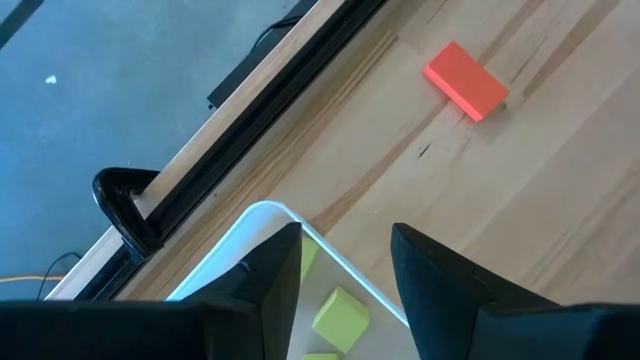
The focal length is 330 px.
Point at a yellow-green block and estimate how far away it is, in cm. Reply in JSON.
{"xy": [341, 321], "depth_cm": 23.2}
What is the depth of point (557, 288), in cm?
25.1
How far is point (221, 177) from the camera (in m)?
0.271
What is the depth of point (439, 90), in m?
0.266
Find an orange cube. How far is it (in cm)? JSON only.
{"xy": [458, 75], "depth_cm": 25.1}
